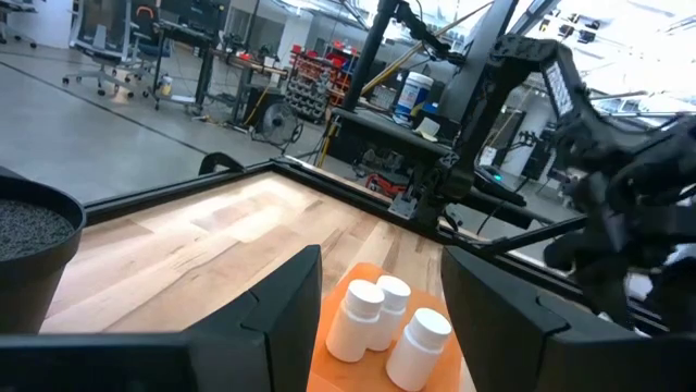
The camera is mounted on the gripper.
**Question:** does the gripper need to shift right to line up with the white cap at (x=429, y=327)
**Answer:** yes

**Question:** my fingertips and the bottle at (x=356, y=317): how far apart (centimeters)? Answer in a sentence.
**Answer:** The separation between the fingertips and the bottle at (x=356, y=317) measures 23 centimeters.

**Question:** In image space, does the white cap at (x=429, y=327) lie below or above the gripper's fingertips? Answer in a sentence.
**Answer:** In the image, the white cap at (x=429, y=327) is below the gripper's fingertips.

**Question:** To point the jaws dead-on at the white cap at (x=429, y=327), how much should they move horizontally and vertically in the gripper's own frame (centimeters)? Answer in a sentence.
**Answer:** In the tool frame, pointing the fingers straight at the white cap at (x=429, y=327) calls for a shift of 6 centimeters right and 16 centimeters down.

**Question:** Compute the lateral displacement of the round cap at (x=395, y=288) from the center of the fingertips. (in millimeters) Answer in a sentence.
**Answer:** The TCP must translate sideways to align with the round cap at (x=395, y=288), by 34 millimeters right.

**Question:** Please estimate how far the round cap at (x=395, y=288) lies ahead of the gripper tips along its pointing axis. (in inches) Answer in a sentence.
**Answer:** Looking down the gripper's axis, the fingertips are behind the round cap at (x=395, y=288) by 8 inches.

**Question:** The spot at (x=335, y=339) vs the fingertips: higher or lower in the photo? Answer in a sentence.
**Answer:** The spot at (x=335, y=339) is lower in the photo.

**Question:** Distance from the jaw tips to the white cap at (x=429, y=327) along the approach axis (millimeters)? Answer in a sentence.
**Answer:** Moving straight along its axis, the tool tip reaches the level of the white cap at (x=429, y=327) after 157 millimeters.

